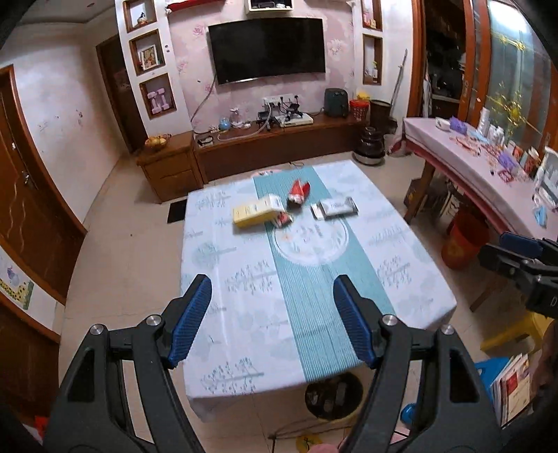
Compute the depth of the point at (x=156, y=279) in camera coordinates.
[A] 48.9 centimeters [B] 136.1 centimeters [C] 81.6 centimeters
B
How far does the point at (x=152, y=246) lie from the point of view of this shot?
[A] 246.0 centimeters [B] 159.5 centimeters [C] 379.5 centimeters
B
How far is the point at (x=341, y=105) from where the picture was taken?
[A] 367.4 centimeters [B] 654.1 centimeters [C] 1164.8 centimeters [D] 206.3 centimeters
D
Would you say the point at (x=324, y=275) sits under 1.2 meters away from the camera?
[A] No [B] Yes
B
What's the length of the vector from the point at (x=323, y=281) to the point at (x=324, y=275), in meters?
0.017 meters.
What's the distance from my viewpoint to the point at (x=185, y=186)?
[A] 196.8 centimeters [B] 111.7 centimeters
A
